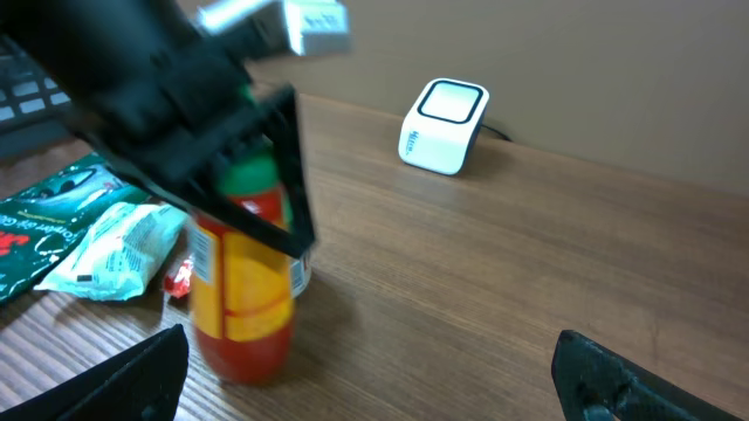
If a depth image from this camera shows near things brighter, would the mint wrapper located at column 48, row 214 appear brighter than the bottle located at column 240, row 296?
No.

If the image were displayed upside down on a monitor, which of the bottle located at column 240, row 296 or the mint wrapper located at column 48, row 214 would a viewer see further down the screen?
The mint wrapper.

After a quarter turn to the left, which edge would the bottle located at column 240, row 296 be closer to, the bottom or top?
Bottom.

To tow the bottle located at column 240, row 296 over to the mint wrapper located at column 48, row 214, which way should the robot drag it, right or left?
Left.

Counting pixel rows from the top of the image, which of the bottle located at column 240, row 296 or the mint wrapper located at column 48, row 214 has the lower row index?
The mint wrapper.

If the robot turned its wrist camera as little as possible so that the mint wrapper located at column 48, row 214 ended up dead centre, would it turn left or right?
Left.

